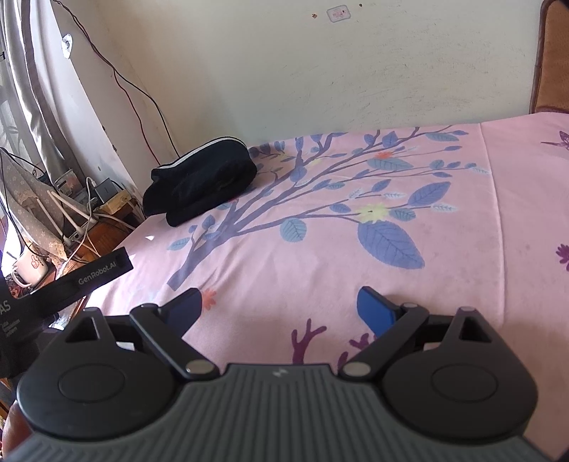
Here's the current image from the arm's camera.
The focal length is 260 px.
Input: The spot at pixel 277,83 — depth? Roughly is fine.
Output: 44 cm.
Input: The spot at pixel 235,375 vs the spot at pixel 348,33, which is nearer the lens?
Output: The spot at pixel 235,375.
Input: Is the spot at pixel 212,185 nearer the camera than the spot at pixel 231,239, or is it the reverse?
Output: The spot at pixel 231,239.
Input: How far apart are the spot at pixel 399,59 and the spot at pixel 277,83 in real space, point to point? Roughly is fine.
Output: 23 cm.
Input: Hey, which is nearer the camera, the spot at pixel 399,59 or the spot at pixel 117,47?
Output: The spot at pixel 399,59.
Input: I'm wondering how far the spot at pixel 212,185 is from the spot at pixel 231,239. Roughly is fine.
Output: 14 cm.
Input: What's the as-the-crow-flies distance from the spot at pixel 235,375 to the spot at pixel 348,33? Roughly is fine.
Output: 45 cm.
